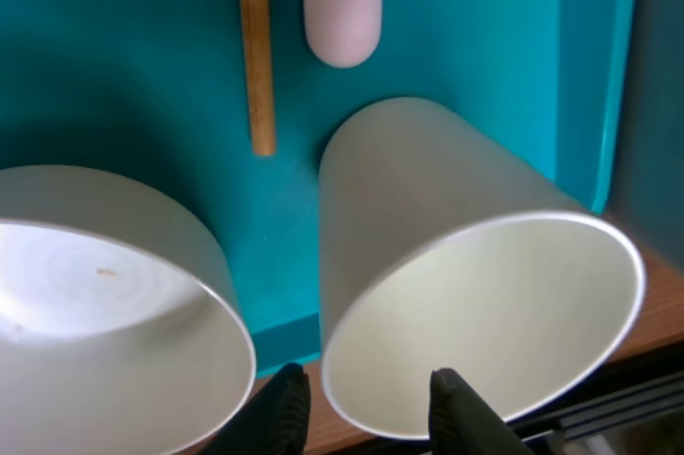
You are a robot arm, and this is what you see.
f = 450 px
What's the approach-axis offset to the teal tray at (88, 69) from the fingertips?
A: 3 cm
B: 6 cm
B
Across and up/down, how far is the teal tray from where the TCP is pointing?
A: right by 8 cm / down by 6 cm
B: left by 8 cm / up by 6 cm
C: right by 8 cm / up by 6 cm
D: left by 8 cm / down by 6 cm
B
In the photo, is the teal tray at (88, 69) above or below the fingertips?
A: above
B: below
A
